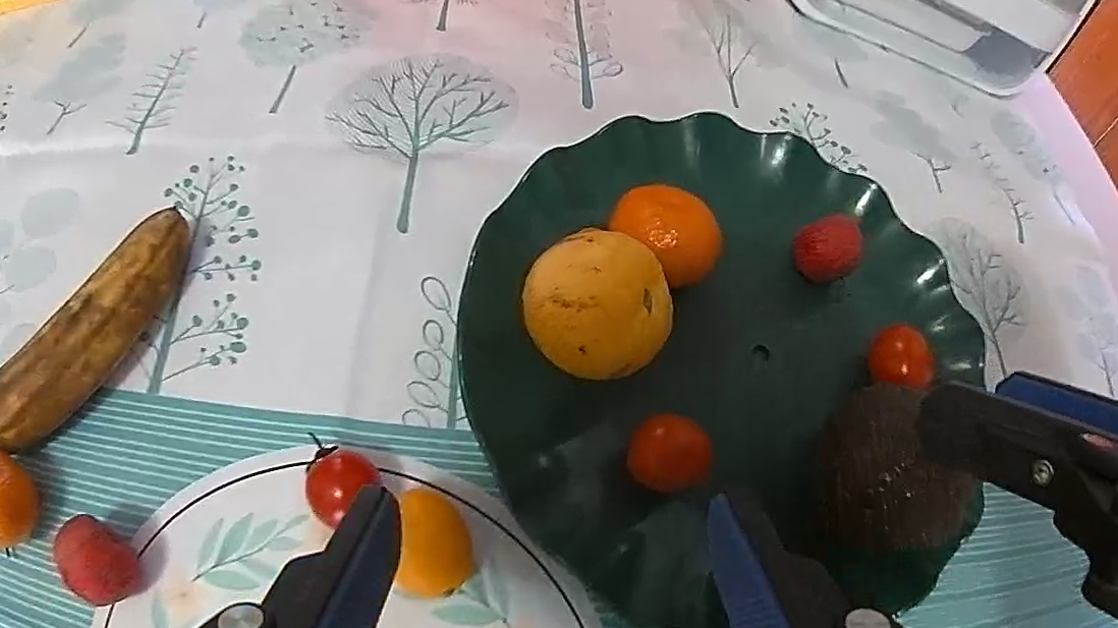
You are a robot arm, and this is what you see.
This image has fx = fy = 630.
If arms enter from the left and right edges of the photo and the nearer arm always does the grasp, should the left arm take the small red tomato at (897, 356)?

no

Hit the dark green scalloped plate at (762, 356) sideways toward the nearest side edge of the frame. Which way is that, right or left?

right

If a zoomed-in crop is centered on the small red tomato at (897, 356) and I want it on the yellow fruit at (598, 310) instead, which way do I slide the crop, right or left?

left

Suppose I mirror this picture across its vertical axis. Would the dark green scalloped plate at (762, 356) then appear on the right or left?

left

